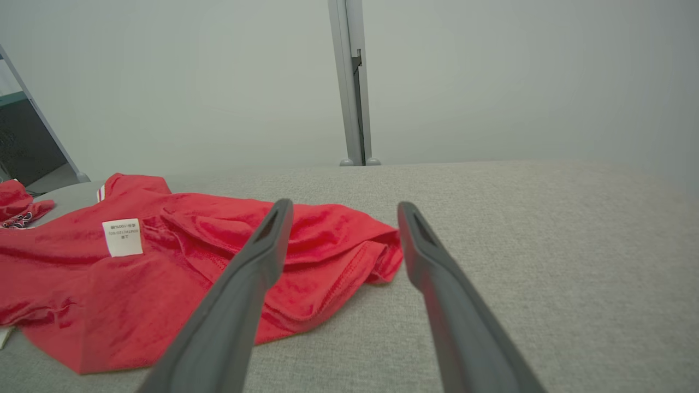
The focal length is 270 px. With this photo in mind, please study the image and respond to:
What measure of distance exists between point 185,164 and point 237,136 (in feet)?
0.732

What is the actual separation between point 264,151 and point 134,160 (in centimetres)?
46.5

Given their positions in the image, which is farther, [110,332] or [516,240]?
[516,240]

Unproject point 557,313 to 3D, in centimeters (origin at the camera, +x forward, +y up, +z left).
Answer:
(17.5, -8.1, -14.1)

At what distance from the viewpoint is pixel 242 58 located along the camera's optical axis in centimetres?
61.7

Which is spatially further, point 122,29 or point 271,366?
point 122,29

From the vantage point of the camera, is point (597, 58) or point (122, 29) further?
point (122, 29)

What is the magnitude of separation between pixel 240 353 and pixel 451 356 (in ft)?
0.160

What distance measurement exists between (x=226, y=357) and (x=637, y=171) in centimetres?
47.5

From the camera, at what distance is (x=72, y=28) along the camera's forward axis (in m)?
0.638

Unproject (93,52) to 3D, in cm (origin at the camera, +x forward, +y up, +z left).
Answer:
(66.6, 37.1, 66.9)

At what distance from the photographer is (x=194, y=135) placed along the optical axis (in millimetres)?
751

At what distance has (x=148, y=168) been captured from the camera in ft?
2.772

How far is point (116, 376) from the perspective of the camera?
6.71 inches

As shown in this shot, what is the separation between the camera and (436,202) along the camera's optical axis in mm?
296

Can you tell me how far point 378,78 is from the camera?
59.3 cm

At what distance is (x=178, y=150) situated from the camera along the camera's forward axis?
0.789 meters

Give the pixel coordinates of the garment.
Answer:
[179, 256]
